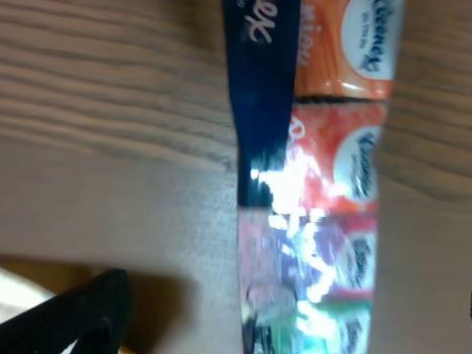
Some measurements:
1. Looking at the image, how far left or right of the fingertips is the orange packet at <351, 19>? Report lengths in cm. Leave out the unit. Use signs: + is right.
2.6
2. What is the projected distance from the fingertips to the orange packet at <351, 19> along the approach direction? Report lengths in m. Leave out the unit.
0.069
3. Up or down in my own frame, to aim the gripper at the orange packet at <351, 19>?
up
